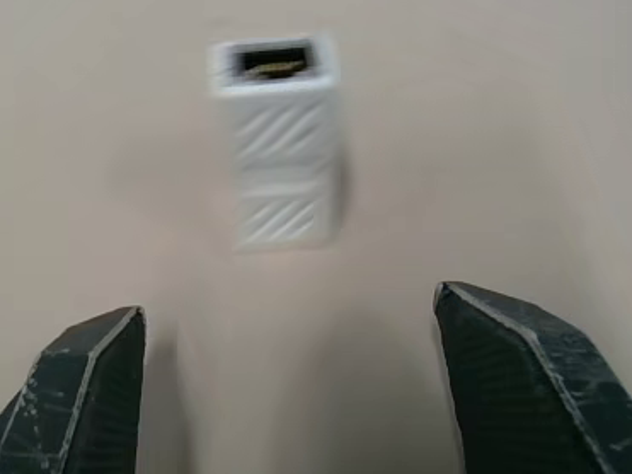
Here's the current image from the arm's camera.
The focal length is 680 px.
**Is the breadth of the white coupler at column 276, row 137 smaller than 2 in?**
Yes.

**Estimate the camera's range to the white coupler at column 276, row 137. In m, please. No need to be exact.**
0.11

